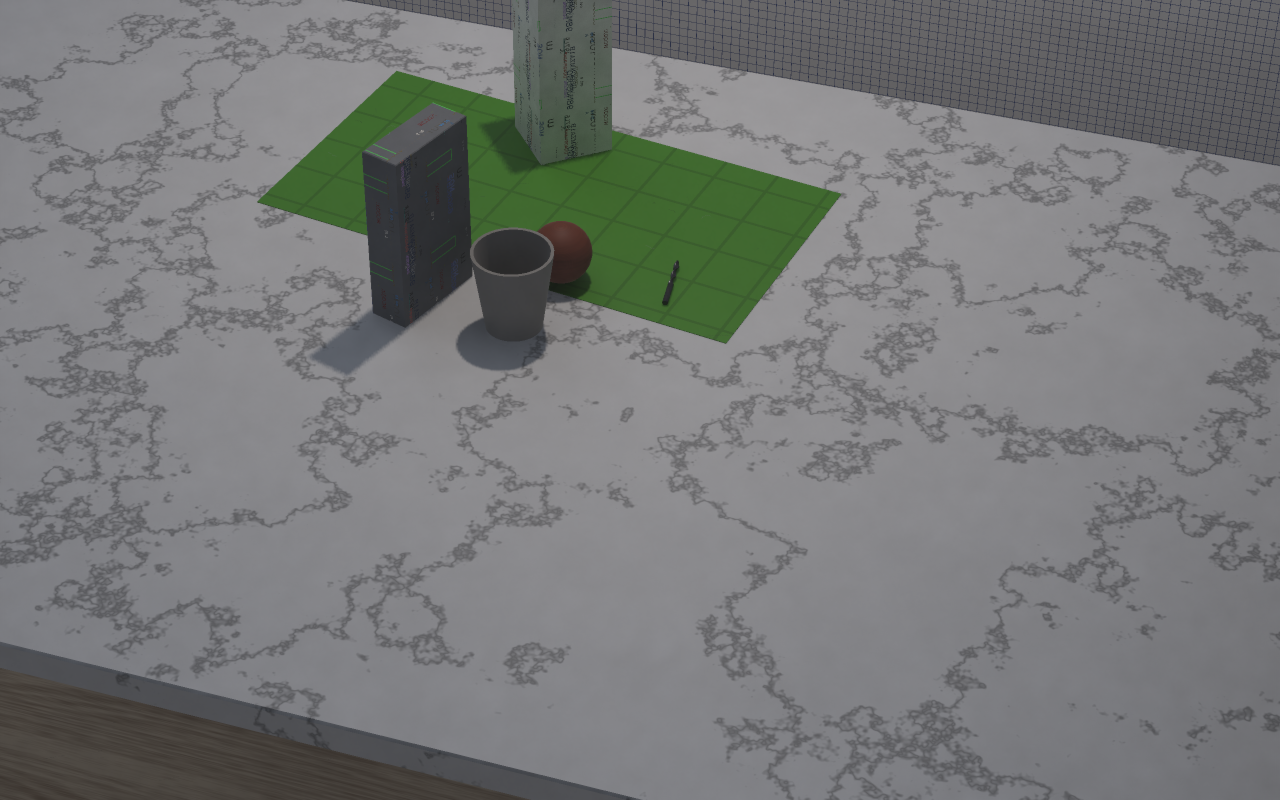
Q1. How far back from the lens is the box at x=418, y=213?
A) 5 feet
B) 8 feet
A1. B

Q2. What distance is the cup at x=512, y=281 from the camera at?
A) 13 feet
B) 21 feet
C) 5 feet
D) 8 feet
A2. D

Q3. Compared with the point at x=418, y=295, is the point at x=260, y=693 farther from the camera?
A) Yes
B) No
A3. B

